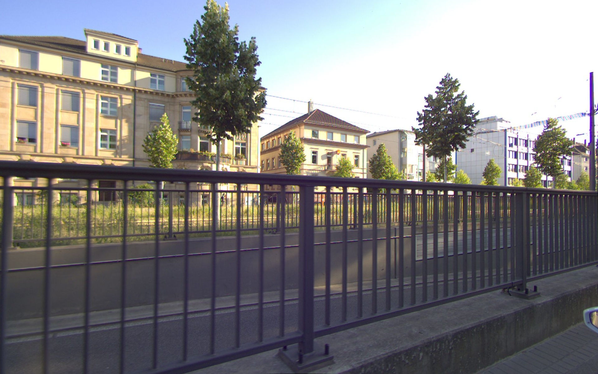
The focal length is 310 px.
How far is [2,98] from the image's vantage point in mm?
30788

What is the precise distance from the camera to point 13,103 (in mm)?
31194

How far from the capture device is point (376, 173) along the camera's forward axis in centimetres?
2945

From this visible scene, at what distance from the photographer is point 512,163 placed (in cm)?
7926

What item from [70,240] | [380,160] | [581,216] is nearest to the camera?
[581,216]

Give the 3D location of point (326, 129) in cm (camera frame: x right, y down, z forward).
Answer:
(421, -947, 5029)

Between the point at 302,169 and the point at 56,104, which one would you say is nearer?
the point at 56,104

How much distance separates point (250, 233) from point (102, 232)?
3392mm

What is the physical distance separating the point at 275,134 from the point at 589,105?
43419 mm

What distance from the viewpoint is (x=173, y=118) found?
38451mm

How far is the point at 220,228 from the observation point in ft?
22.3

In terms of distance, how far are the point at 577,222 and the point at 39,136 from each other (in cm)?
4243

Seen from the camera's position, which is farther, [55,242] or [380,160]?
[380,160]

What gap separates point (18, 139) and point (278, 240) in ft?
124

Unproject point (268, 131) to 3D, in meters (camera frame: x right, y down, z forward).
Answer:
(-7.22, -12.18, 66.93)

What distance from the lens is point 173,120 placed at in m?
38.5

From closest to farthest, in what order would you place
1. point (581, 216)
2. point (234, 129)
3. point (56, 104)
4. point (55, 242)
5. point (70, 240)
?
point (581, 216) → point (55, 242) → point (70, 240) → point (234, 129) → point (56, 104)

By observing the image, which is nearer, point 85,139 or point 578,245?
point 578,245

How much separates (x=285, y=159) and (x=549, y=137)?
17.3 meters

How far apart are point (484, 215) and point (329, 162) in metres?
48.2

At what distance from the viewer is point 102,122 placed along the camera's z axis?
35015mm

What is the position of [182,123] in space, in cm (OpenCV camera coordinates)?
(-1493, -797, 3858)

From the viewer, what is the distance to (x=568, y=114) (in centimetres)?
2261
